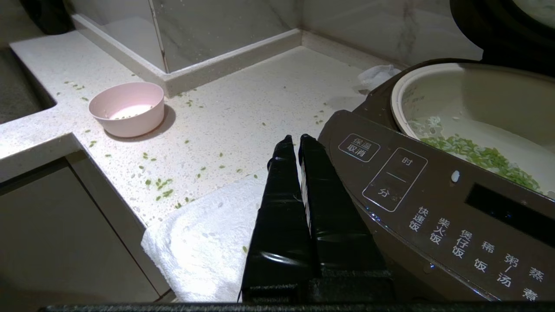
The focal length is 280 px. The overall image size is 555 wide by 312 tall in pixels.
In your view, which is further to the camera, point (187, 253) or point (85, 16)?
point (85, 16)

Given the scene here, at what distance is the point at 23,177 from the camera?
0.459 m

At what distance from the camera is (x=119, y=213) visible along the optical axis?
624 millimetres

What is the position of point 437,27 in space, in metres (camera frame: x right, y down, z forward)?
(0.303, -0.248, 0.527)

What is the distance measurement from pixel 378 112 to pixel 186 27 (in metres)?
0.422

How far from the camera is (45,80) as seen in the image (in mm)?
568

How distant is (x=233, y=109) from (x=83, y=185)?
13.44 inches

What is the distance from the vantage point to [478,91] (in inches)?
12.53

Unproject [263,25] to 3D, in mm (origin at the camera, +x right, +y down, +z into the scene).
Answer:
(-35, -296, 621)

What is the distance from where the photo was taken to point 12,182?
0.453 meters

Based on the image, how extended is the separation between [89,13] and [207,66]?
0.418m

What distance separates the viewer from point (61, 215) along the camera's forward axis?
1.780ft

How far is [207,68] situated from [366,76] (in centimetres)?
31.0

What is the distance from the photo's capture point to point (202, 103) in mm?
479

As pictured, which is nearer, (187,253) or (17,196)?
(187,253)

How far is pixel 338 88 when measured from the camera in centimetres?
51.1

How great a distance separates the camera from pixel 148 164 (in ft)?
1.262

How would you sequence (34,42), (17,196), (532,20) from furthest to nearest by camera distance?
1. (34,42)
2. (17,196)
3. (532,20)

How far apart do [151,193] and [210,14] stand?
1.191ft

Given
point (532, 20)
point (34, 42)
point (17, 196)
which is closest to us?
point (532, 20)

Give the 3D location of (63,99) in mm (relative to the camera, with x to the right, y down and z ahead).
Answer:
(-401, -108, 515)

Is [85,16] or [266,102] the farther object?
[85,16]

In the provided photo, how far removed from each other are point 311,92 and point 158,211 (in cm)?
31.9
